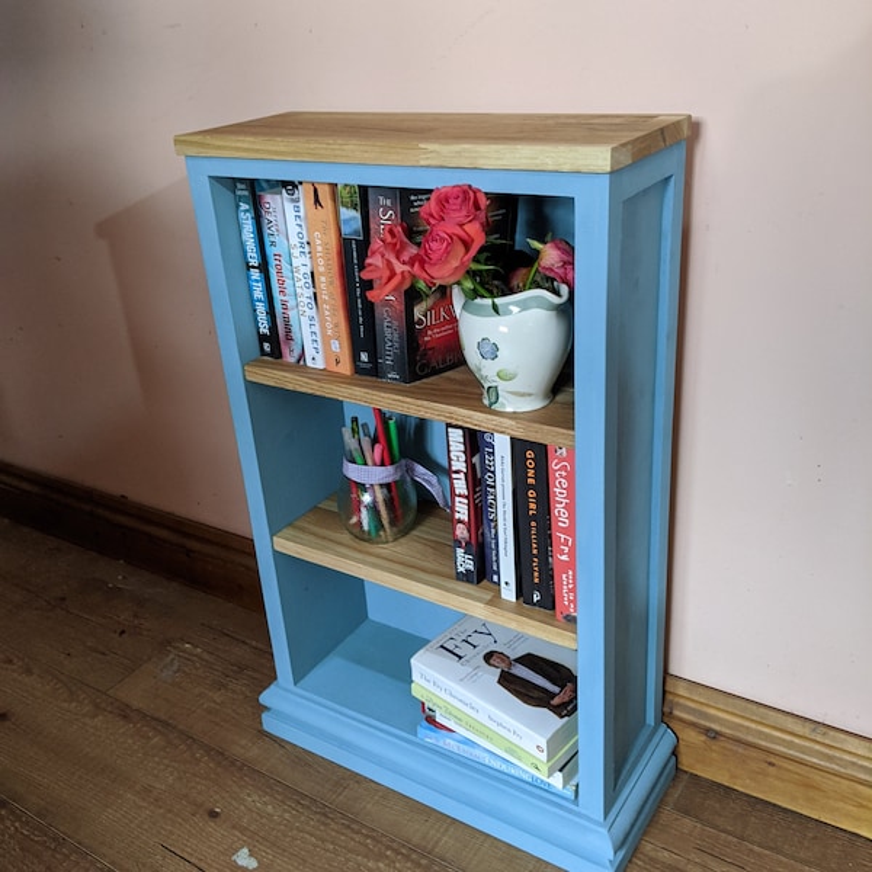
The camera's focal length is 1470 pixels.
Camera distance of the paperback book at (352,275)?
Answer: ~5.0 ft
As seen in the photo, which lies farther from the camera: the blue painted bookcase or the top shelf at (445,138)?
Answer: The blue painted bookcase
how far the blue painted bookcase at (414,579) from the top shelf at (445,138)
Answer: ~1.6 ft
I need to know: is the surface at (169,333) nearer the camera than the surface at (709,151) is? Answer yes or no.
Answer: No
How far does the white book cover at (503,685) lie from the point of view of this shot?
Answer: ~5.4 ft
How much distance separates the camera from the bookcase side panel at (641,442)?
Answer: ~4.9 ft
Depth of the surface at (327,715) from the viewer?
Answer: ~5.8 ft
